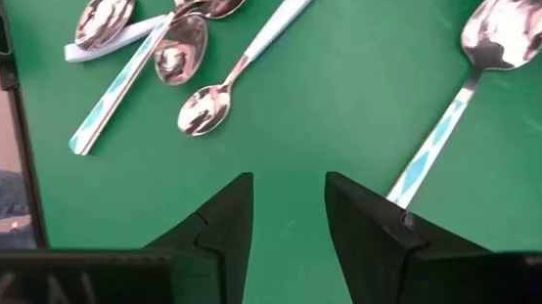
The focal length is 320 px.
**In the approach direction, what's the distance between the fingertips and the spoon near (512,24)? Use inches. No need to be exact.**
About 4 inches.

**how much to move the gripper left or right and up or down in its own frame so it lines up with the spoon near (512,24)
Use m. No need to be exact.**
The sideways and vertical offset from the gripper's axis to the spoon near (512,24) is 0.14 metres right and 0.05 metres up.

